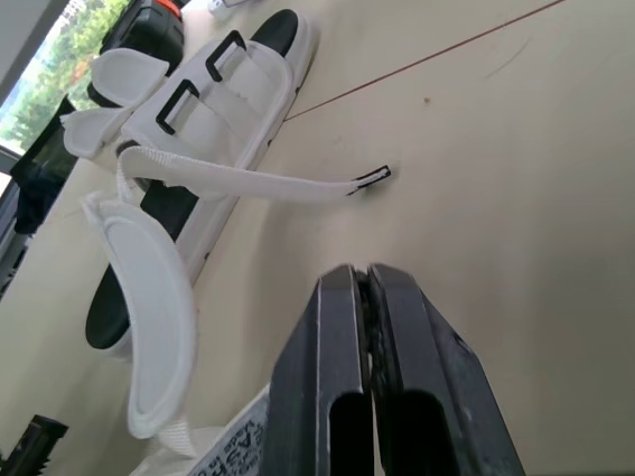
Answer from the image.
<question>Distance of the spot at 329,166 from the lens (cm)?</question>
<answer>23.9</answer>
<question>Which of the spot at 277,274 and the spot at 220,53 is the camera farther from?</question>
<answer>spot at 220,53</answer>
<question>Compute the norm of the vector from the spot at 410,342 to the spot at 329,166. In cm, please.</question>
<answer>18.0</answer>
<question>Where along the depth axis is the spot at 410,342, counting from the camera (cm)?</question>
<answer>6.8</answer>
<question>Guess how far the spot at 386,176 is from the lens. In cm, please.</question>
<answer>20.1</answer>
